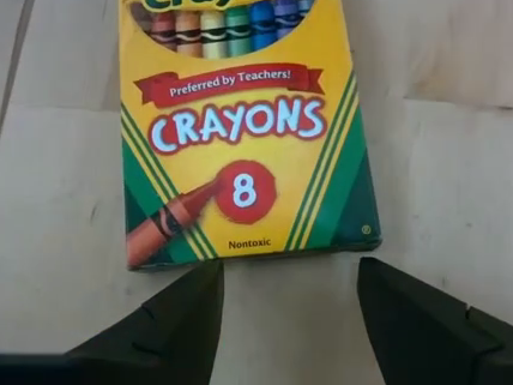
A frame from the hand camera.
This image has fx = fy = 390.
How big is the gap between the gripper tips and the crayon box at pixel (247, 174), in cm? Tell me briefly.
Answer: Something like 3.0 cm.
